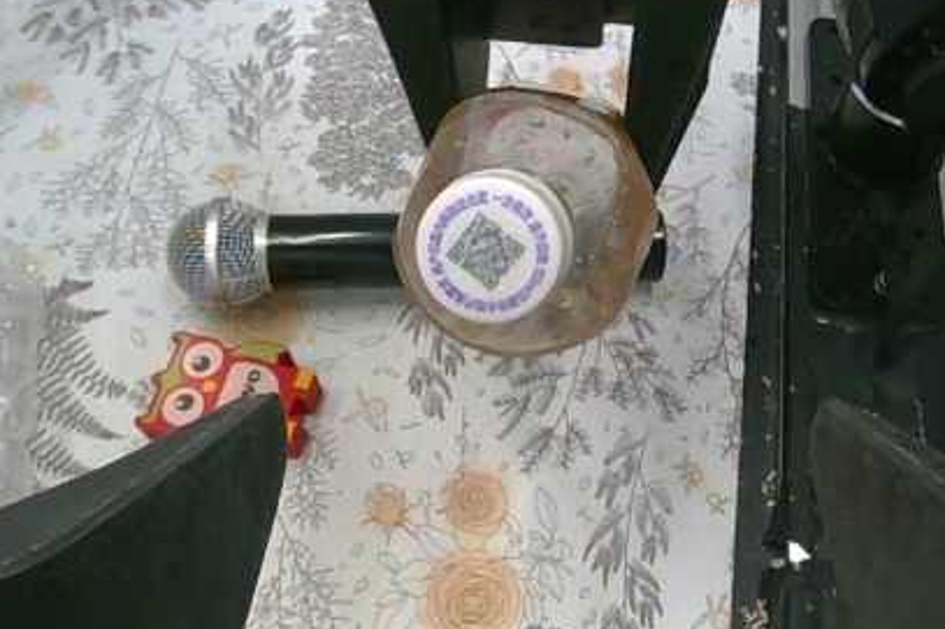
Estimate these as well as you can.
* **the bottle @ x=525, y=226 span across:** 5.6 centimeters.
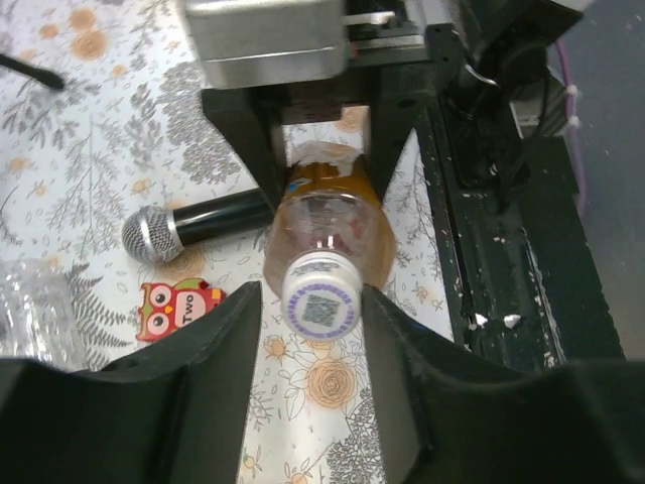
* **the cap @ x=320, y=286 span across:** 2.7 centimeters.
